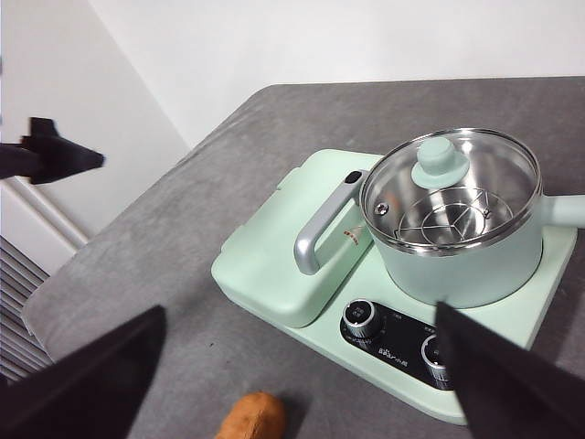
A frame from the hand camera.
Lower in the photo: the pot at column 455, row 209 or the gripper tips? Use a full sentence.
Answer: The gripper tips are lower in the photo.
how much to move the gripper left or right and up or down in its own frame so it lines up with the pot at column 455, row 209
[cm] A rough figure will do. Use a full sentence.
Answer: It's 14 centimetres to the right and 6 centimetres down in the gripper's frame.
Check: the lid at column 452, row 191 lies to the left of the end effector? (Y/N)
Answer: N.
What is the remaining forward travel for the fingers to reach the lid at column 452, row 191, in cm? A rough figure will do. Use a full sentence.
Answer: For the fingertips to be even with the lid at column 452, row 191, the arm must advance 25 centimetres.
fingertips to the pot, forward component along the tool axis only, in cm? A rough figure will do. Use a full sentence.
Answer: The axial distance from the jaws to the pot is 25 centimetres.
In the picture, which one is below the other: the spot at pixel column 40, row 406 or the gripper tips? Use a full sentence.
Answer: In the picture, the spot at pixel column 40, row 406 is below the gripper tips.
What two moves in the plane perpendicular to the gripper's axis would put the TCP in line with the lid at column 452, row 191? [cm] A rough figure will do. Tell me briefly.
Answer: Go 14 centimetres to the right and 4 centimetres down.
